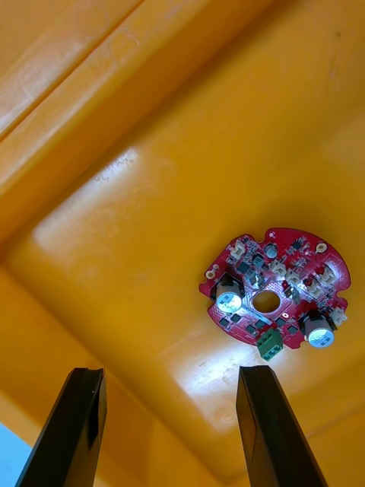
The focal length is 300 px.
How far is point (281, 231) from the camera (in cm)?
17.7
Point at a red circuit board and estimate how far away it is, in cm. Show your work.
Position in the image: (309, 257)
Opposite edges: (221, 328), (329, 243)
Span in the image = sqrt((329 - 221)^2 + (328 - 243)^2) = 137 px
True span: about 9.0 cm
Distance = focal length * true span / span in the image = 300 * 9.0 / 137 = 19.7 cm
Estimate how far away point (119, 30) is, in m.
0.11
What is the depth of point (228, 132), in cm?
17.7
